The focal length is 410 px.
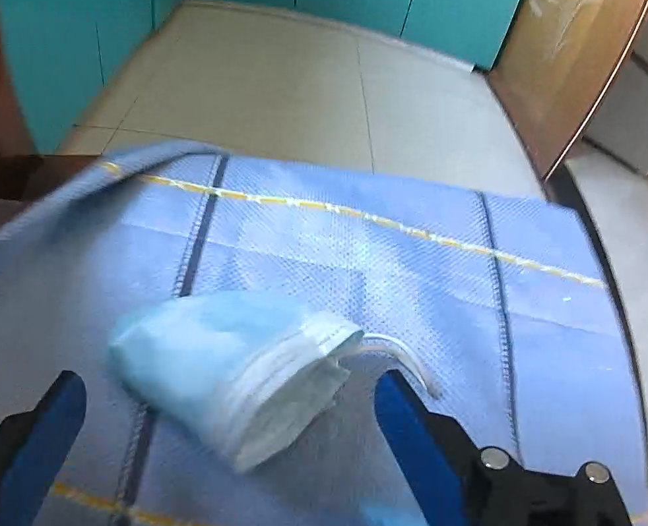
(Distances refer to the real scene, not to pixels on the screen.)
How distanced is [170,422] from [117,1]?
1025 millimetres

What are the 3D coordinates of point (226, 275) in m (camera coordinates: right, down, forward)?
(-0.041, 0.005, 0.166)

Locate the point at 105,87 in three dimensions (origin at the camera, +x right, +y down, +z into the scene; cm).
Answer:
(-52.3, -45.1, 83.9)

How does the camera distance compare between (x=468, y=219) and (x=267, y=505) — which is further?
(x=468, y=219)

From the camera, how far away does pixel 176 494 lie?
0.11 m

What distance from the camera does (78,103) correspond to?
0.72 metres

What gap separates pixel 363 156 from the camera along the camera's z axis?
972 mm

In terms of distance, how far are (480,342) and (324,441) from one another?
8.7 cm

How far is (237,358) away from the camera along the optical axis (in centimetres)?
10.3

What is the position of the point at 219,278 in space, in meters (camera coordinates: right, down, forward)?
(-0.043, 0.006, 0.165)

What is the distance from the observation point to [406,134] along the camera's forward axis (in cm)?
108.9

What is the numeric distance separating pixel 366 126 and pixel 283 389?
1.04 metres

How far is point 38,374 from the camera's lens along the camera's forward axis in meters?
0.12

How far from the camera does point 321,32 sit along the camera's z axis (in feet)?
4.40

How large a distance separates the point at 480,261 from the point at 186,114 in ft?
2.84

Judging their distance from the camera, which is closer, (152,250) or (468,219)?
(152,250)

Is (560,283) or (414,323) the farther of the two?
(560,283)

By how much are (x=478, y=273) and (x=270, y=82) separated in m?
1.02

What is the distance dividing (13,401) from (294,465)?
0.350ft

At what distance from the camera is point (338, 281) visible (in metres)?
0.18

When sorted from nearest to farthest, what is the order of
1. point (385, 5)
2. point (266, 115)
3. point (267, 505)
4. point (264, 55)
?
point (267, 505), point (266, 115), point (264, 55), point (385, 5)

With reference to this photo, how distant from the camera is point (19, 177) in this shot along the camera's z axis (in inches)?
6.54

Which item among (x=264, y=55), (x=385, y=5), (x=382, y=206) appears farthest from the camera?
(x=385, y=5)
